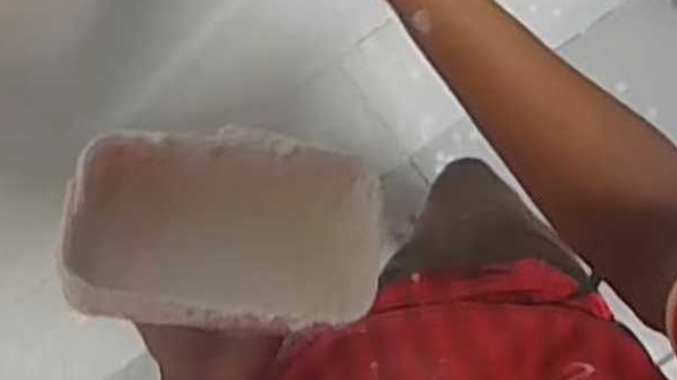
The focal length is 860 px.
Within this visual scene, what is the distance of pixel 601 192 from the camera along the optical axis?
1.438 ft

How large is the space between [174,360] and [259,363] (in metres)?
0.053

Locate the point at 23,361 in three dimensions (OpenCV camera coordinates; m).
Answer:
(-0.589, 0.320, 1.607)

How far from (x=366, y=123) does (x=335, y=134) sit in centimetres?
5.9

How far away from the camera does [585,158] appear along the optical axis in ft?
1.447

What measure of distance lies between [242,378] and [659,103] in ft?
4.482

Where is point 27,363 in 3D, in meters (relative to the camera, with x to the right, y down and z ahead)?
(-0.581, 0.325, 1.610)

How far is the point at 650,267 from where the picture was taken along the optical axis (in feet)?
1.406

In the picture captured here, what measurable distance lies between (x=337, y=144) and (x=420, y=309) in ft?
3.107

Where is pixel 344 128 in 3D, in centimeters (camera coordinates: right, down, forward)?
(1.1, -11.0, 155.2)

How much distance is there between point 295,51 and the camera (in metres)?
1.505

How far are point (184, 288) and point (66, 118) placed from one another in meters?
0.532

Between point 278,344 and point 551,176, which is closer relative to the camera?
point 551,176

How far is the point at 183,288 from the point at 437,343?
0.168 metres

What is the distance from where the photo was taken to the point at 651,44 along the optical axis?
65.29 inches

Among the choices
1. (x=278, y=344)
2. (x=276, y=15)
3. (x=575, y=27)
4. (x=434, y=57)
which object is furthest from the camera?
(x=575, y=27)

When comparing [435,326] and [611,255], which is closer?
[611,255]

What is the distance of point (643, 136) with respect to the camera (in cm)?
45.0

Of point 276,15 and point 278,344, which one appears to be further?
point 276,15

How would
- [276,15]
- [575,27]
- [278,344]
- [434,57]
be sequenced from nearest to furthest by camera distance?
[434,57] < [278,344] < [276,15] < [575,27]

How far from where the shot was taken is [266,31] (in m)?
1.484

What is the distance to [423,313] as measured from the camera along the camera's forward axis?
618mm

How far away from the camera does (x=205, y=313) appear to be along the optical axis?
0.474 metres
